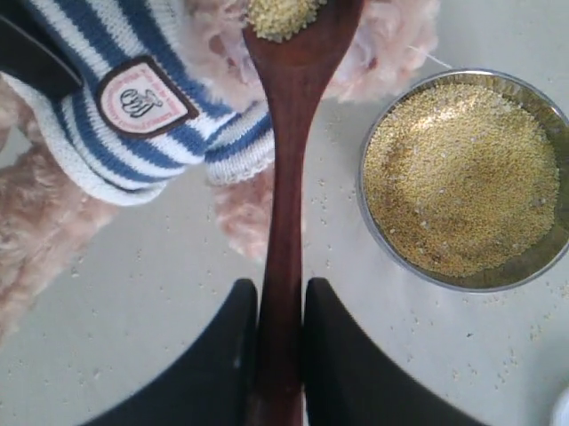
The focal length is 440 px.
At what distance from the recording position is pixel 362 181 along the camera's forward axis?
0.892ft

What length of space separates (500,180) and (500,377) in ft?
0.47

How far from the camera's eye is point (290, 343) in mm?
98

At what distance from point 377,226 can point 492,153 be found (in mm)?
96

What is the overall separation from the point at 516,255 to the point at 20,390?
0.36m

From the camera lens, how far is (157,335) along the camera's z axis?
1.057 feet

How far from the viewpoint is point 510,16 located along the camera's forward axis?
34.8cm

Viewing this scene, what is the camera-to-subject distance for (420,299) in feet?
1.06

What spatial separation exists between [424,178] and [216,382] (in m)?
0.25

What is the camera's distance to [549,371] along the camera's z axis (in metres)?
0.32

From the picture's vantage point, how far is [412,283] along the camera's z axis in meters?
0.33

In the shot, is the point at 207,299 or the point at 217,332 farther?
the point at 207,299

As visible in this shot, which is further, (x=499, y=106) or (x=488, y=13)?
(x=488, y=13)

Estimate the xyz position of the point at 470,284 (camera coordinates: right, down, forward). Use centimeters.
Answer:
(11.5, 5.5, 26.9)

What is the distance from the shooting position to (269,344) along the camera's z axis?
0.322 ft

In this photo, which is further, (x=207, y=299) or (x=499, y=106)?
(x=207, y=299)

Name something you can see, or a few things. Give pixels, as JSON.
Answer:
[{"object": "small pink-and-white shield badge", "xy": [143, 99]}, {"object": "dark reddish-brown wooden spoon", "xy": [293, 133]}]

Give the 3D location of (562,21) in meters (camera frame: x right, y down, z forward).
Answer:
(0.221, -0.136, 0.348)
